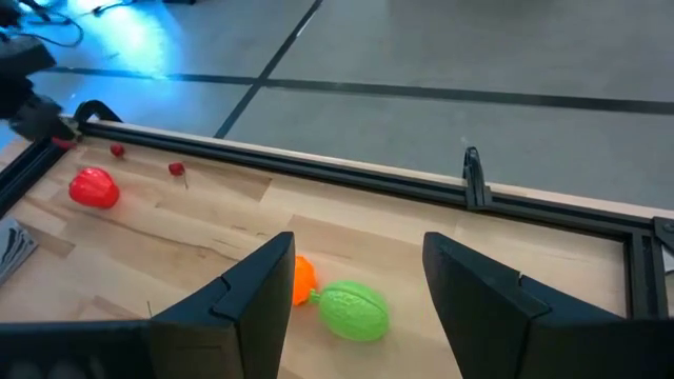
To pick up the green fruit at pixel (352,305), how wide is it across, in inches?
It measures about 2.5 in.

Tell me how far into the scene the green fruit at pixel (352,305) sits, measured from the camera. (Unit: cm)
The green fruit at pixel (352,305) sits about 30.6 cm away.

